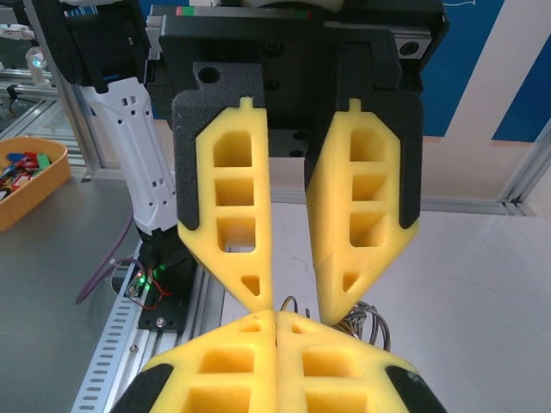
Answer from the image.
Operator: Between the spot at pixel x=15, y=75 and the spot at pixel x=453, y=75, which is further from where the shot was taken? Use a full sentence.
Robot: Of the pair the spot at pixel x=453, y=75 and the spot at pixel x=15, y=75, the one farther out is the spot at pixel x=15, y=75.
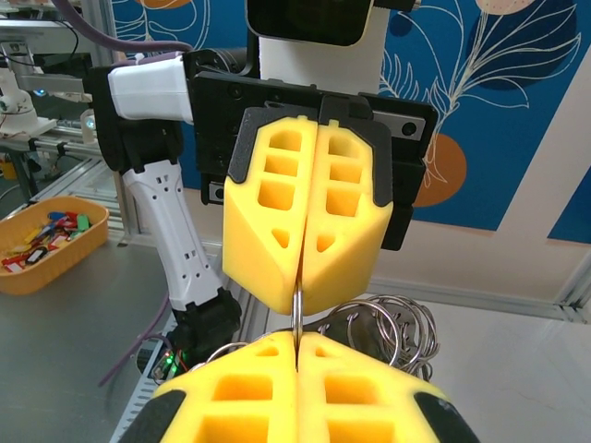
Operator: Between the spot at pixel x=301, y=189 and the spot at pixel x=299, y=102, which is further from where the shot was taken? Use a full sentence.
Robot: Of the pair the spot at pixel x=299, y=102 and the spot at pixel x=301, y=189, the one farther out is the spot at pixel x=299, y=102.
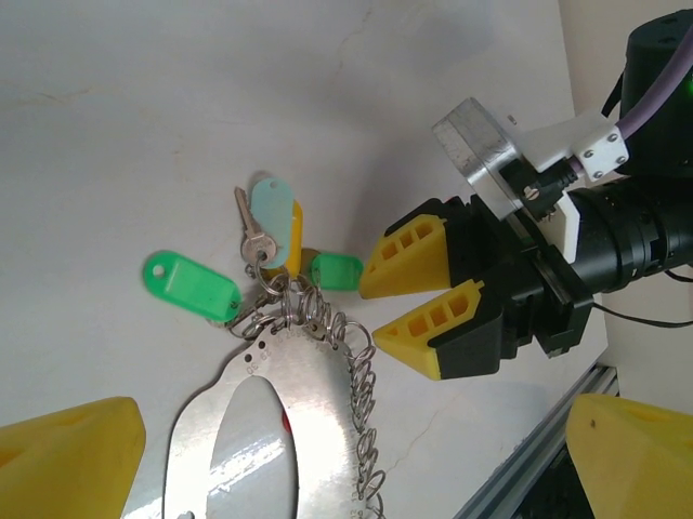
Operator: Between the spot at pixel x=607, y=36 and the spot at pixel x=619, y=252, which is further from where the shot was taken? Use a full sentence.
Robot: Of the pair the spot at pixel x=619, y=252 and the spot at pixel x=607, y=36, the one farther out is the spot at pixel x=607, y=36.
